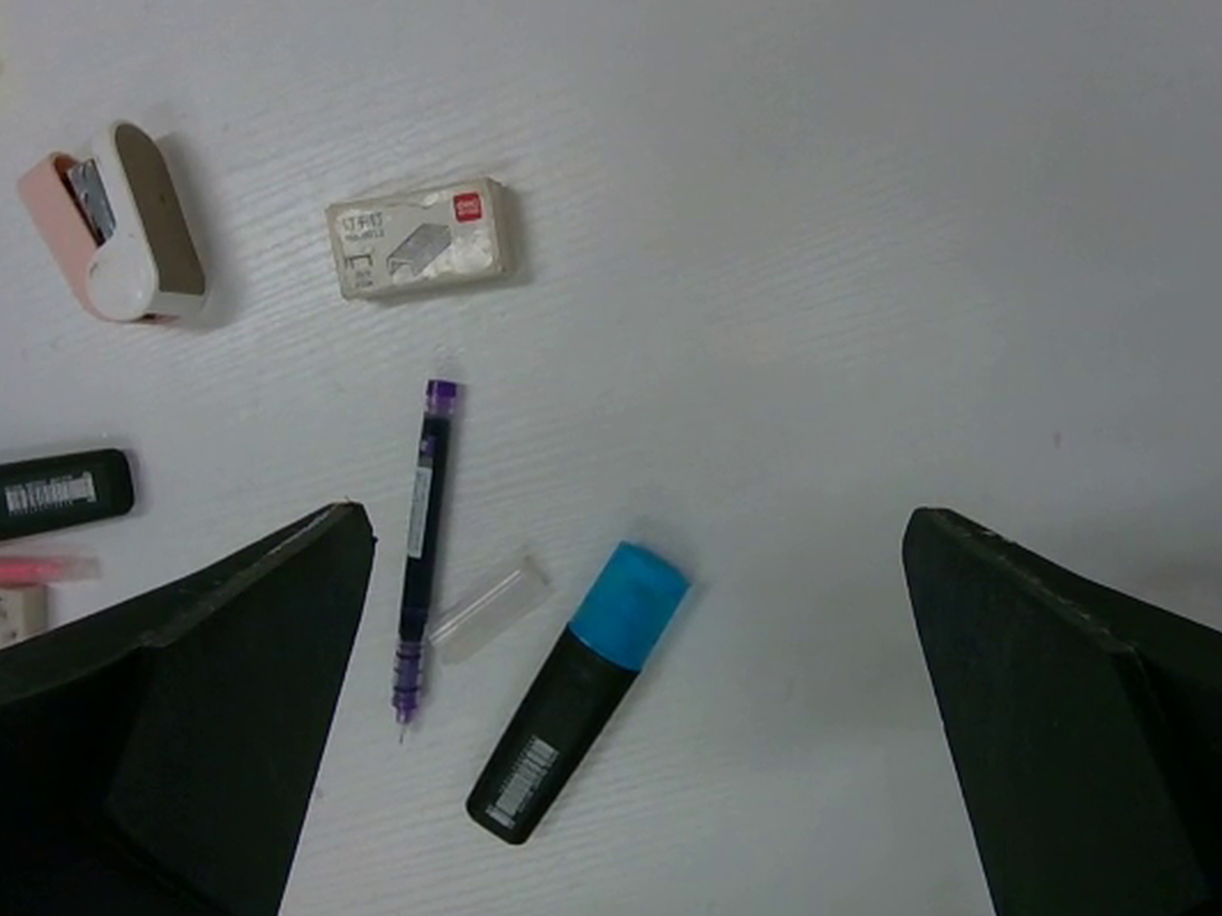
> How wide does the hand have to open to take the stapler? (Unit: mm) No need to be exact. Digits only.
41
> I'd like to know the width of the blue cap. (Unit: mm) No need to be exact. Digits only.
25
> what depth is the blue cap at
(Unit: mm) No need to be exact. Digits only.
277
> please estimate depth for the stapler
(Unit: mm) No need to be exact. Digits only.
286
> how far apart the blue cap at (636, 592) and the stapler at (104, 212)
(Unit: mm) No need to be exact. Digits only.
207
